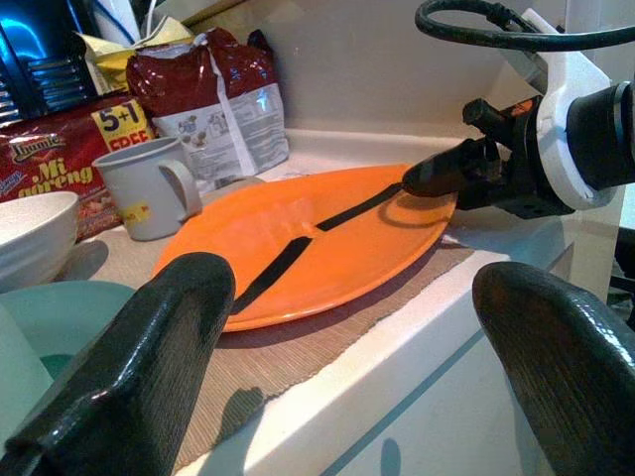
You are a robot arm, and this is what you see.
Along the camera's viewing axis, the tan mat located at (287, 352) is 0.20 m out.
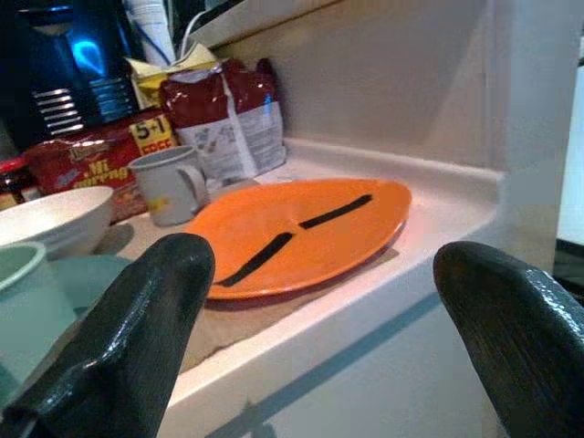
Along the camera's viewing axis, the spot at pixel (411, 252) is 0.29 m out.
